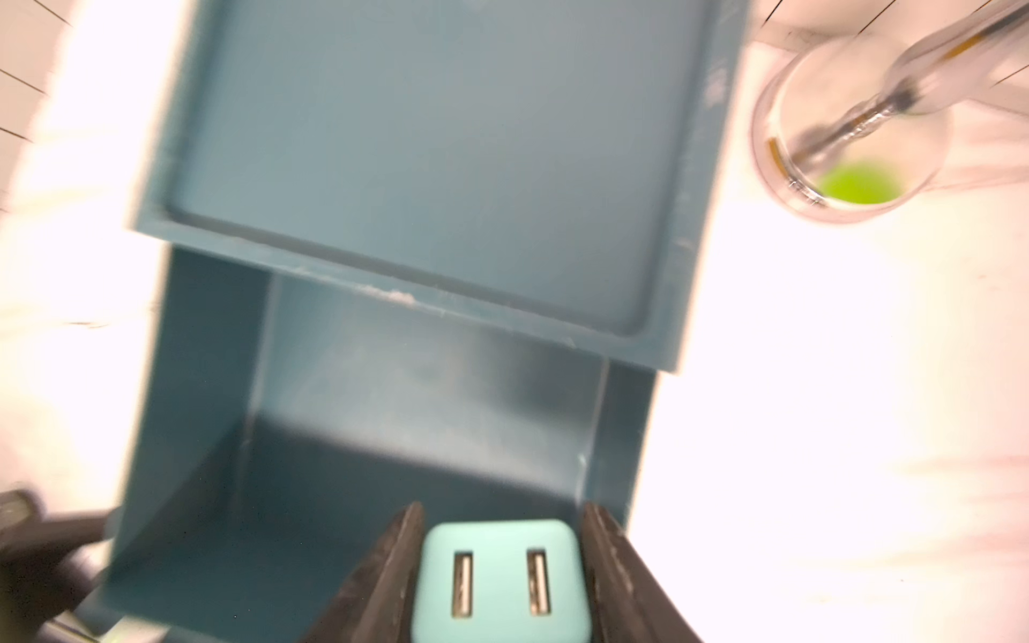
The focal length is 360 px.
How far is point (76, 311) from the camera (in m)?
0.357
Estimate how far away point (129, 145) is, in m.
0.366
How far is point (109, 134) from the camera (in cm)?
36.8
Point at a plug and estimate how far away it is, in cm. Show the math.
Pixel: (501, 588)
Edge pixels: (417, 581), (583, 581)
Apparent span = 583 − 417 = 166 px
Physical span ≈ 3.4 cm
Distance from the camera = focal length × physical span ÷ apparent span = 360 × 3.4 ÷ 166 = 7.4 cm
